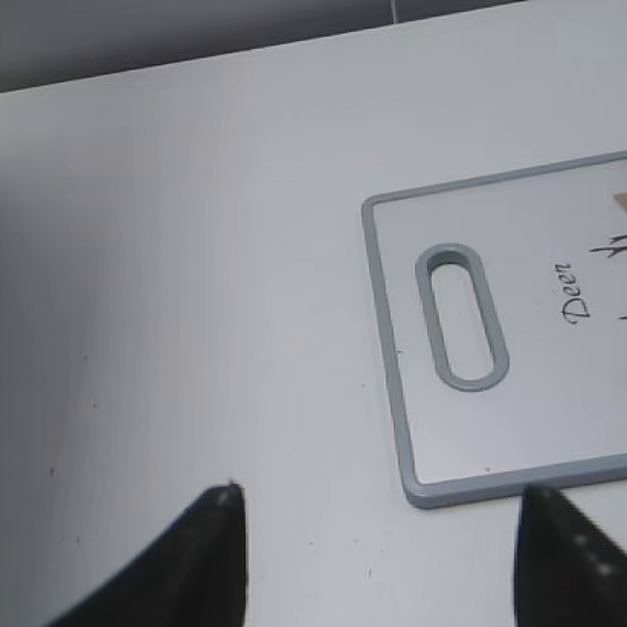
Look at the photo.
Q: Would the gripper have to move left or right to meet the cutting board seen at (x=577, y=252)?
A: right
Q: How far does the hand need to go straight ahead to be even with the cutting board? I need it in metres. No need to be exact.
A: 0.33m
